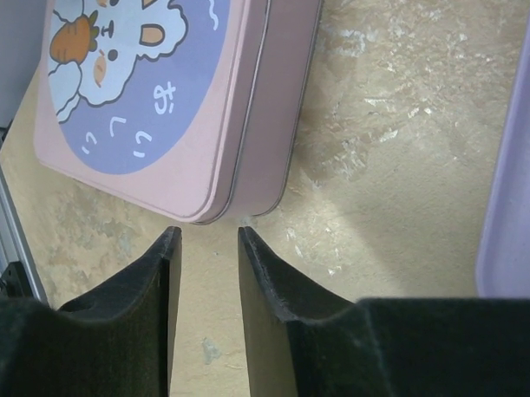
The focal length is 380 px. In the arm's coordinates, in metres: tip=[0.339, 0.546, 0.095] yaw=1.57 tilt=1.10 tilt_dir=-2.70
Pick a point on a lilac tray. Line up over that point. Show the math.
Lilac tray: pixel (526, 244)
Spot straight below the gripper: (298, 227)
Gap right in the picture: about 0.097 m
Gap up in the picture: about -0.005 m
Picture right, in the arm's axes = (cos(yaw), sin(yaw)) = (cos(1.57), sin(1.57)) = (0.001, 1.000)
Picture up, in the arm's axes = (-sin(yaw), cos(yaw)) = (-1.000, 0.001)
Move = gap right * picture right + gap up * picture up = 0.097 * (0.001, 1.000) + (-0.005) * (-1.000, 0.001) = (0.005, 0.097) m
Goal = tip + move = (0.339, 0.546) + (0.005, 0.097) = (0.344, 0.643) m
Distance to move = sqrt(0.005^2 + 0.097^2) = 0.097 m
Already lined up (within 0.02 m)? 0.097 >= 0.02, so no
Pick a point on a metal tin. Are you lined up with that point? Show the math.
Metal tin: pixel (174, 61)
Spot straight below the gripper: (298, 227)
Gap right in the picture: about -0.032 m
Gap up in the picture: about 0.082 m
Picture right, in the arm's axes = (cos(yaw), sin(yaw)) = (cos(1.57), sin(1.57)) = (0.001, 1.000)
Picture up, in the arm's axes = (-sin(yaw), cos(yaw)) = (-1.000, 0.001)
Move = gap right * picture right + gap up * picture up = -0.032 * (0.001, 1.000) + 0.082 * (-1.000, 0.001) = (-0.082, -0.032) m
Goal = tip + move = (0.339, 0.546) + (-0.082, -0.032) = (0.257, 0.514) m
Distance to move = sqrt((-0.082)^2 + (-0.032)^2) = 0.088 m
Lined up (within 0.02 m)? 0.088 >= 0.02, so no
